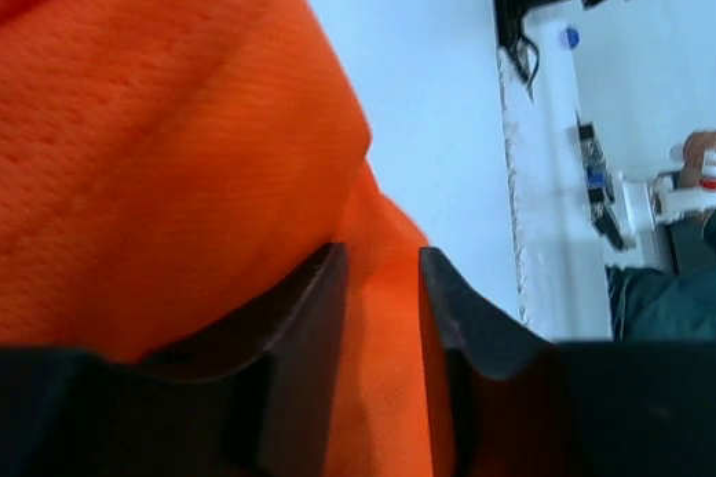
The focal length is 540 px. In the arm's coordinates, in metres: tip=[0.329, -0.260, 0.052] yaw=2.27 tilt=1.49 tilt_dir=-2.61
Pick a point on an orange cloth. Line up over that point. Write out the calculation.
Orange cloth: at (168, 138)
Spot straight below the gripper: (361, 261)
Gap right in the picture ≈ -0.075 m
Gap up in the picture ≈ -0.006 m, ignoring height (the point only appears above the landing spot because of the viewpoint)
Picture right, in the arm's axes = (cos(yaw), sin(yaw)) = (cos(2.27), sin(2.27)) = (-0.644, 0.765)
Picture up, in the arm's axes = (-sin(yaw), cos(yaw)) = (-0.765, -0.644)
Move = gap right · picture right + gap up · picture up = -0.075 · (-0.644, 0.765) + (-0.006) · (-0.765, -0.644) = (0.053, -0.054) m
Goal = tip + move = (0.329, -0.260) + (0.053, -0.054) = (0.382, -0.314) m
Distance to move = √(0.053² + (-0.054)²) = 0.076 m
Lined up already (within 0.02 m)? 0.076 ≥ 0.02, so no
